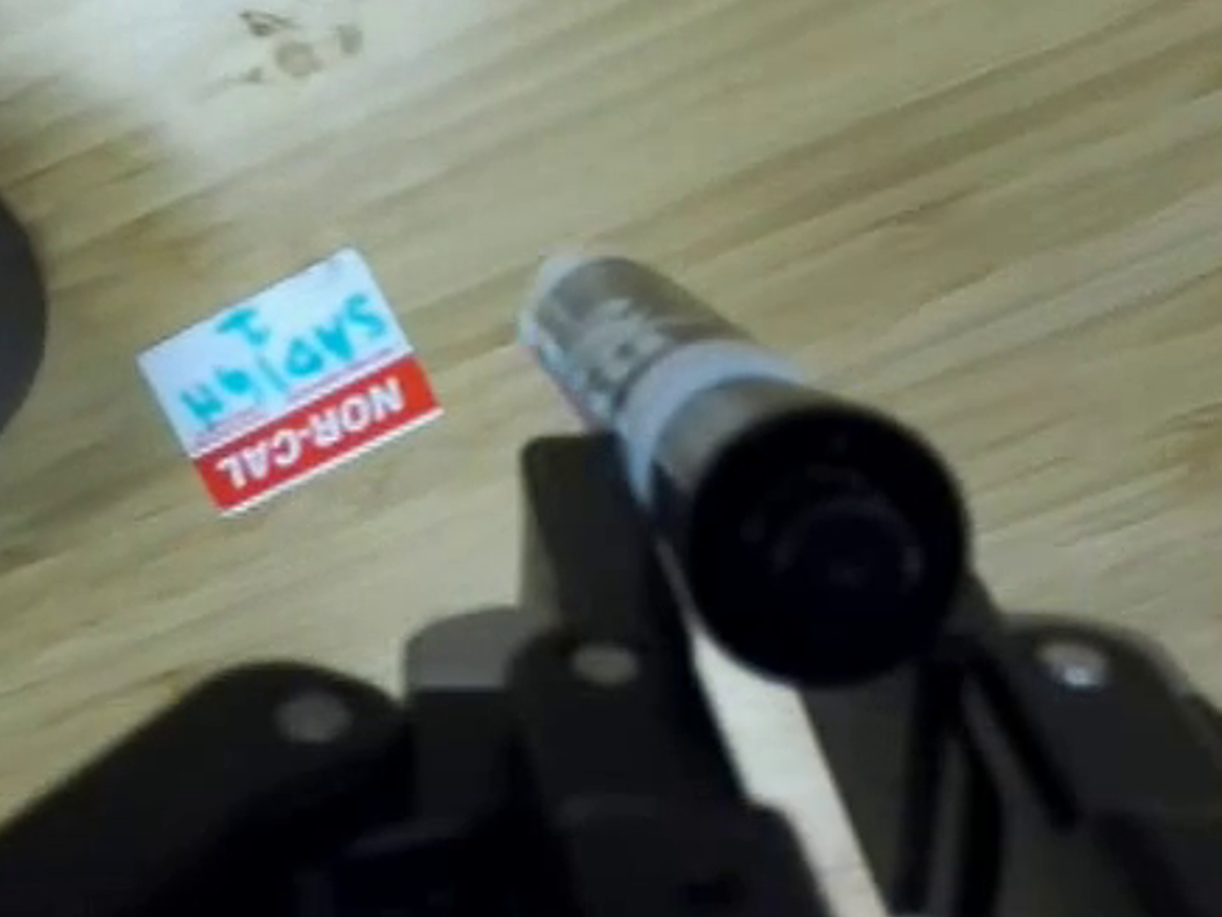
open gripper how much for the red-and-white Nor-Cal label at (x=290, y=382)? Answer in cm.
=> Approx. 5.1 centimetres.
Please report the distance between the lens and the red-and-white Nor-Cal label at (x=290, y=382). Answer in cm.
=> Approx. 41.0 centimetres.
